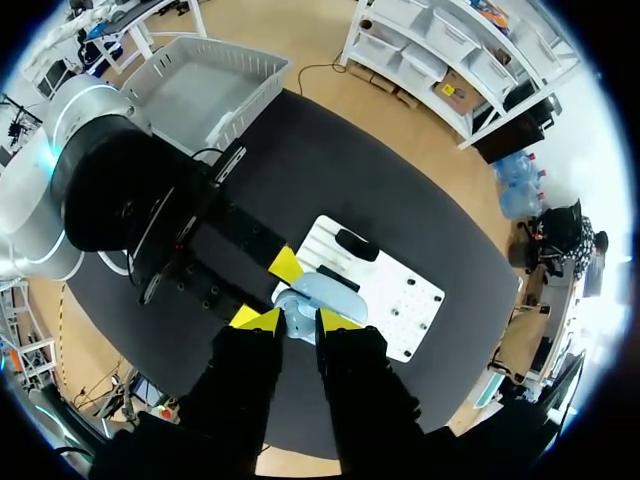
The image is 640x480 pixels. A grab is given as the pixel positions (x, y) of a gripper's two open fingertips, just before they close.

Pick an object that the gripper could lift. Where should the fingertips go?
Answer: [[345, 260], [359, 232]]

